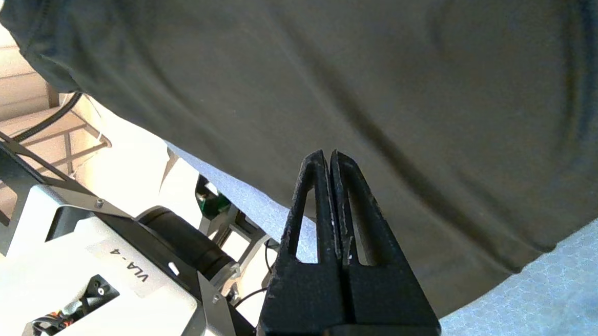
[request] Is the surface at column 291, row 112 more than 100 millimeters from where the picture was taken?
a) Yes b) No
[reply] a
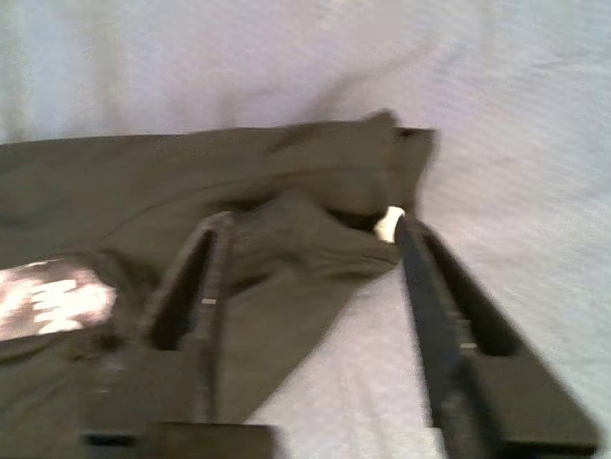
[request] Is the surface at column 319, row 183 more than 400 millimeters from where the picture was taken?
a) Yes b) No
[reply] b
